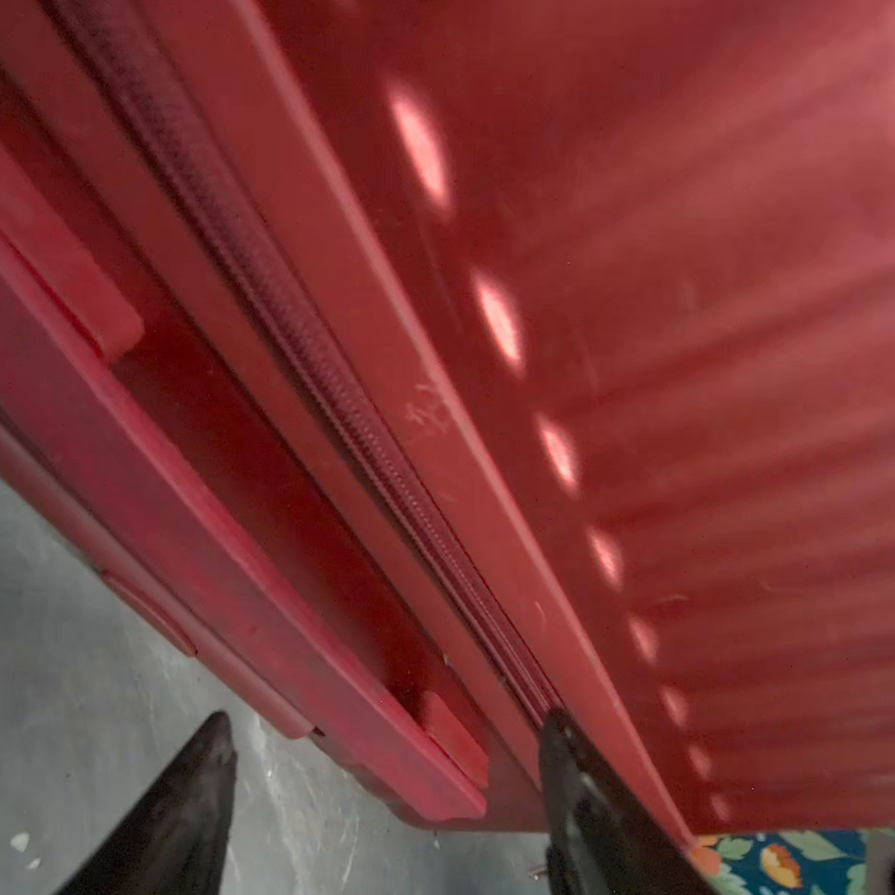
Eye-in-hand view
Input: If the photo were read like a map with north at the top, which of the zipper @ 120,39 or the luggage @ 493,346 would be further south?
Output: the luggage
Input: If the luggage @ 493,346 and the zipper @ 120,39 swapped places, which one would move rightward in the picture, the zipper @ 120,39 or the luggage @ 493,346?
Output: the zipper
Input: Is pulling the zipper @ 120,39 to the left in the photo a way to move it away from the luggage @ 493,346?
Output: yes
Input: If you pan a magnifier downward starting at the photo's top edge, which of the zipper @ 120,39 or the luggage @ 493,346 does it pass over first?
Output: the zipper
